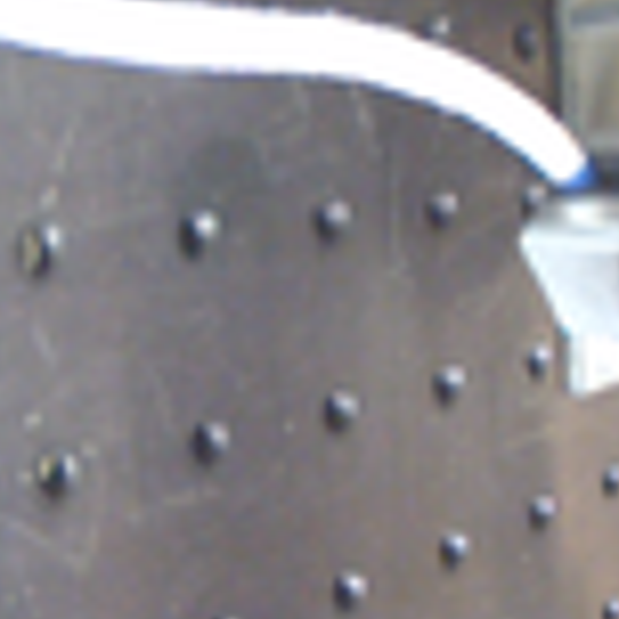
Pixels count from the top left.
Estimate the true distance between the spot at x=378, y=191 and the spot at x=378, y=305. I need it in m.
0.015 m.
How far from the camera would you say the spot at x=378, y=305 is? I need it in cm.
15.2 cm.
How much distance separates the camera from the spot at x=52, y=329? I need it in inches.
4.8 in.
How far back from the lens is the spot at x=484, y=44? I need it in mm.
164 mm.
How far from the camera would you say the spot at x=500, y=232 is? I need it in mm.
168 mm.
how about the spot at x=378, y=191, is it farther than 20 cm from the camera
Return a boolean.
False
